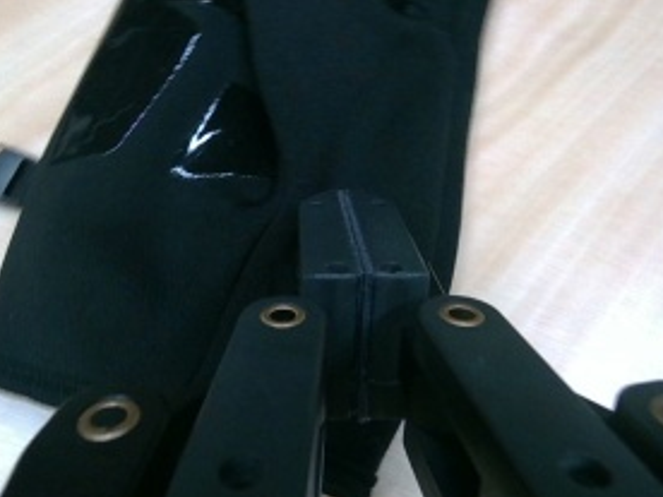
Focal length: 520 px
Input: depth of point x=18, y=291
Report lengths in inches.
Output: about 3.9 inches
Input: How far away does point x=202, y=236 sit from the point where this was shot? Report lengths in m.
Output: about 0.106 metres
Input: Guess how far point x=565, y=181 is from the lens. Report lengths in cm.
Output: about 13.4 centimetres
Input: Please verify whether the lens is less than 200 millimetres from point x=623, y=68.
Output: yes
